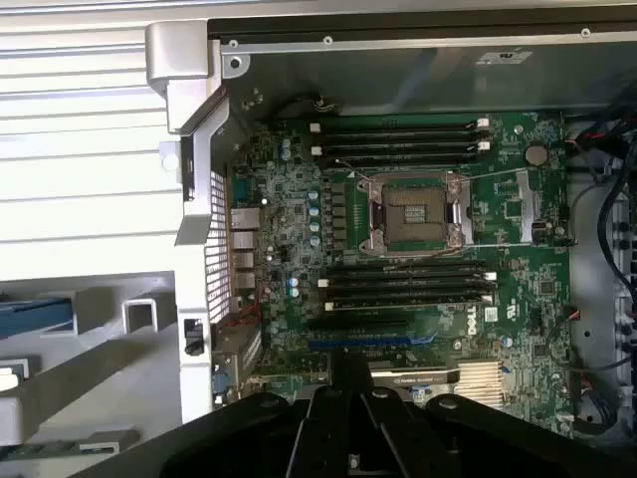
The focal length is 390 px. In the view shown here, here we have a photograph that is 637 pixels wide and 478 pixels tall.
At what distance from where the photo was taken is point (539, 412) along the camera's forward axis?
0.36m

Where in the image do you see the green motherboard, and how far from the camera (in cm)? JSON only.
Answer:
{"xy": [418, 269], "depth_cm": 35.5}

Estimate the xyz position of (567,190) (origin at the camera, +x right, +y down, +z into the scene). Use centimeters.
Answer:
(23.3, -4.9, 36.2)

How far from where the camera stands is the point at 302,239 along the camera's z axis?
35.8cm

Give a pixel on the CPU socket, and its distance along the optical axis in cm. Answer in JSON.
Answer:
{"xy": [418, 212], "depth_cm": 35.7}

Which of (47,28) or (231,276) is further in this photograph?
(47,28)

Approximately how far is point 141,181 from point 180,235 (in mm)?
196

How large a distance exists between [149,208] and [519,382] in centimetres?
38.6

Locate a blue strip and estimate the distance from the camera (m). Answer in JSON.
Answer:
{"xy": [35, 316], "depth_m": 0.301}

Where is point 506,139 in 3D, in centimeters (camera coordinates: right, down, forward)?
(17.3, -9.5, 35.7)

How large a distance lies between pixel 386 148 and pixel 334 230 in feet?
0.29

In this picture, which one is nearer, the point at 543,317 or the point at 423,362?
the point at 423,362

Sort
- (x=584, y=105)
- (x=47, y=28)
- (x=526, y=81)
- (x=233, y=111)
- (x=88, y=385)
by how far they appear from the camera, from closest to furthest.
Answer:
1. (x=233, y=111)
2. (x=526, y=81)
3. (x=88, y=385)
4. (x=584, y=105)
5. (x=47, y=28)

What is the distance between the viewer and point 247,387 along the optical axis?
28.4cm

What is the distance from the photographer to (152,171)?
374mm

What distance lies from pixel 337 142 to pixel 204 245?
187 mm

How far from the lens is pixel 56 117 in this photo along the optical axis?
37.4cm

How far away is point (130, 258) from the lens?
0.38 metres

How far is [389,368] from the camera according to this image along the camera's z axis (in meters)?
0.29

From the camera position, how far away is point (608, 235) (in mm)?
368
